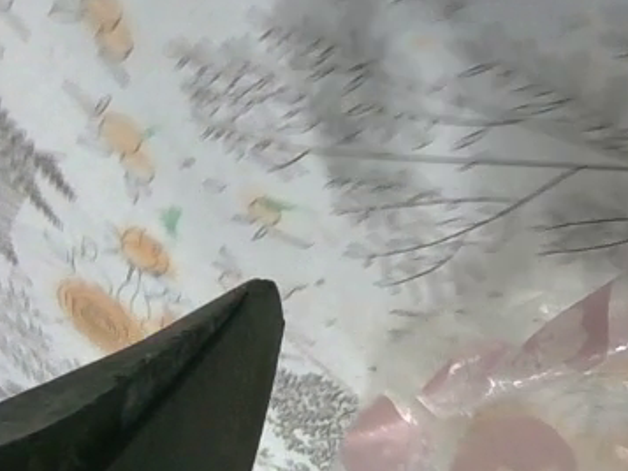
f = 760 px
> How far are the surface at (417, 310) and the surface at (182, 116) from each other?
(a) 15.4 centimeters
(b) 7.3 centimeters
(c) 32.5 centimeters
(b) 7.3 centimeters
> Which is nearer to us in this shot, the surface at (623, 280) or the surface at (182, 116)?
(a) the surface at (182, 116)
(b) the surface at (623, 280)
(b) the surface at (623, 280)
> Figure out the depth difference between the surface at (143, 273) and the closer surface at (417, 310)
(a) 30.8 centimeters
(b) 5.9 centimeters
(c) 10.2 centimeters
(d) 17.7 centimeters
(b) 5.9 centimeters
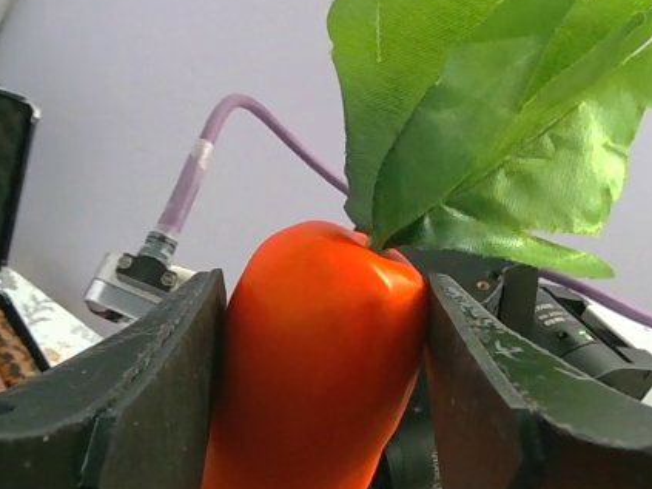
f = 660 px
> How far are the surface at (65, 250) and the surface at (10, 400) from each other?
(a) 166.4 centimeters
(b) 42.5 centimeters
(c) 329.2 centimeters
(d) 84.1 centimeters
(d) 84.1 centimeters
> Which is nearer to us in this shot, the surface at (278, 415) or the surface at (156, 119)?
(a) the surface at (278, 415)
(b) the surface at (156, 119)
(a) the surface at (278, 415)
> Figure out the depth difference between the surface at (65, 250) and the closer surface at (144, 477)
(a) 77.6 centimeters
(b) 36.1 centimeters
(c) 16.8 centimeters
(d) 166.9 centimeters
(a) 77.6 centimeters
